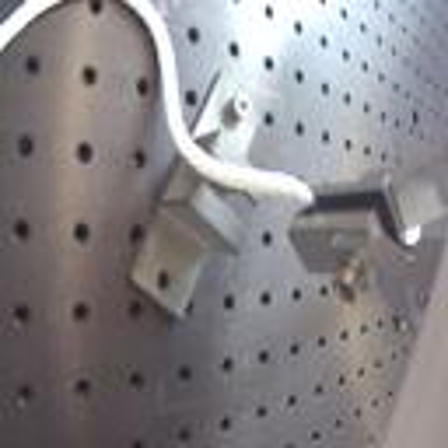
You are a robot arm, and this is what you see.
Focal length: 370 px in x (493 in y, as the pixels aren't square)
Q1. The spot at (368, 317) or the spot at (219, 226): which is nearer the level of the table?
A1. It's the spot at (368, 317).

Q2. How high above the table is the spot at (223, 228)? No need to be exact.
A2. It's 3 centimeters up.

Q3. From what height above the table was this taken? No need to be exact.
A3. It's 15 centimeters up.

